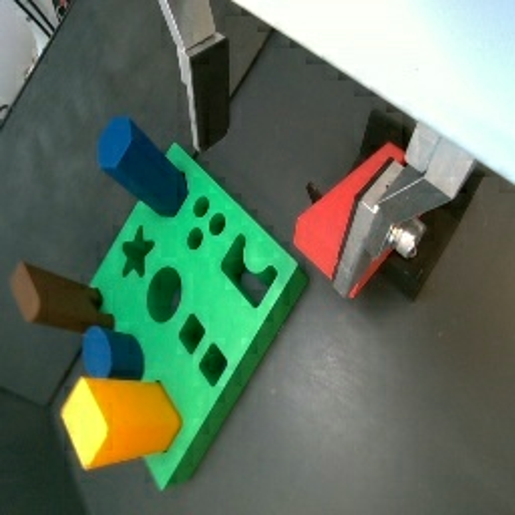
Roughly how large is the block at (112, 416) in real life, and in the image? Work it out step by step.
Real size ≈ 10.4 cm
Opposite edges: (66, 428), (172, 402)
Size in the image = √((172 - 66)² + (428 - 402)²) = 109 px
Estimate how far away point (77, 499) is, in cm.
41.9
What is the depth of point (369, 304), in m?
0.337
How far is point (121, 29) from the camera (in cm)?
41.9
